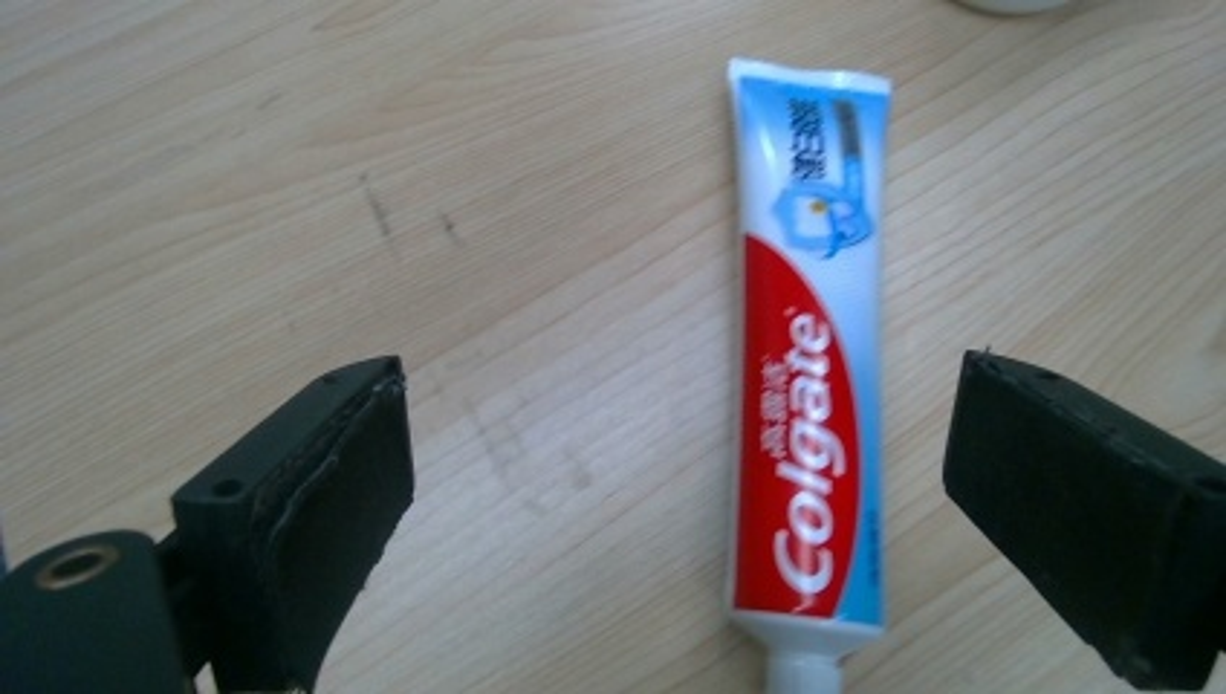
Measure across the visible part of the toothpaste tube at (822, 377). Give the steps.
Real size ≈ 3.6 cm
Endpoints: (744, 377), (877, 377)
Size in pixels = 877 - 744 = 133 px
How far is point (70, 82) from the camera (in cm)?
26.2
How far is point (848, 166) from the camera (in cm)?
19.9
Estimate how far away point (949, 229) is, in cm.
21.1
